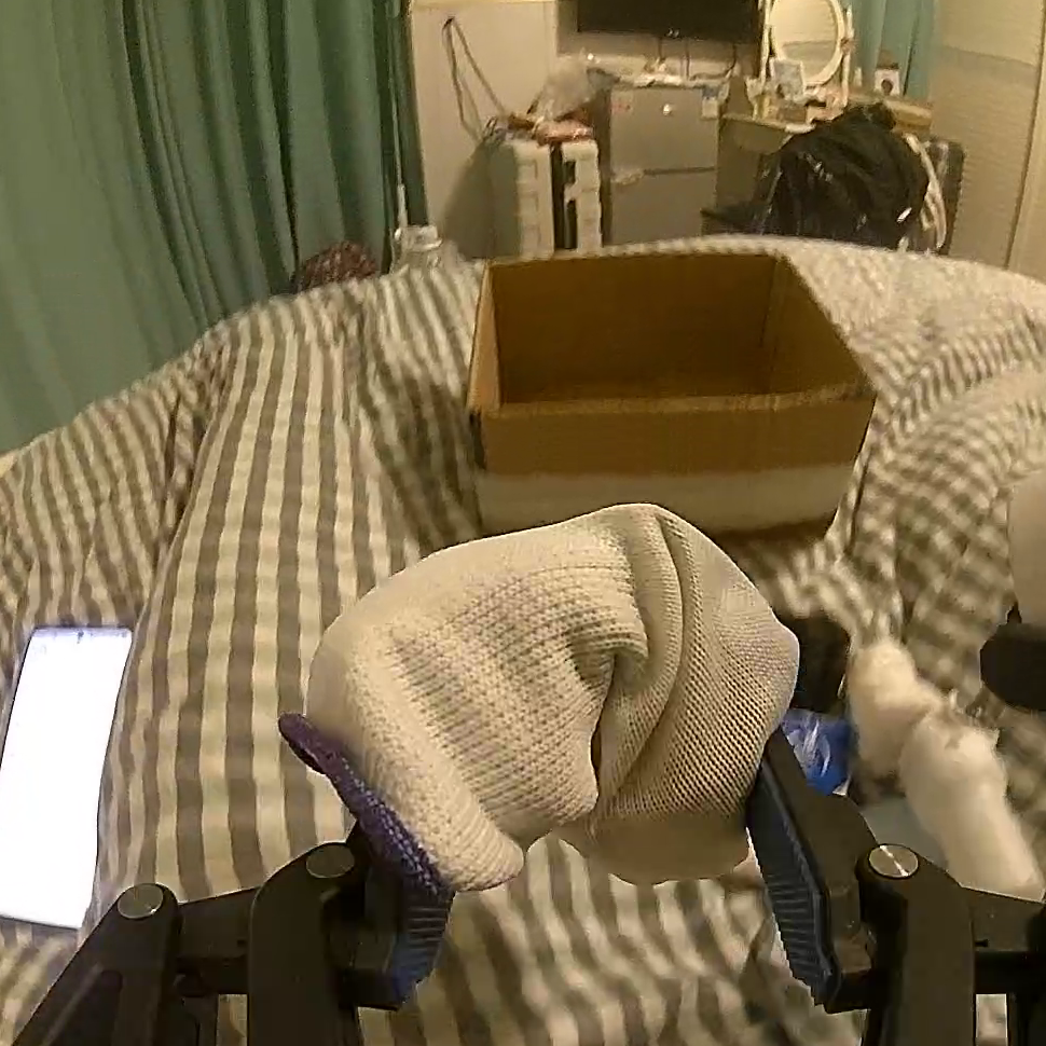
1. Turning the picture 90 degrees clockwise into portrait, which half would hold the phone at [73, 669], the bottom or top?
Top
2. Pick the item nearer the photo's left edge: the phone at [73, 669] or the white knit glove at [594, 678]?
The phone
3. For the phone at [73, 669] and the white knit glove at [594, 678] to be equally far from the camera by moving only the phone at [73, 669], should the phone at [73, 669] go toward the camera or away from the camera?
Toward the camera
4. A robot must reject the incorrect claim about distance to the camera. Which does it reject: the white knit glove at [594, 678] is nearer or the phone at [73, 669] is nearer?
The phone is nearer
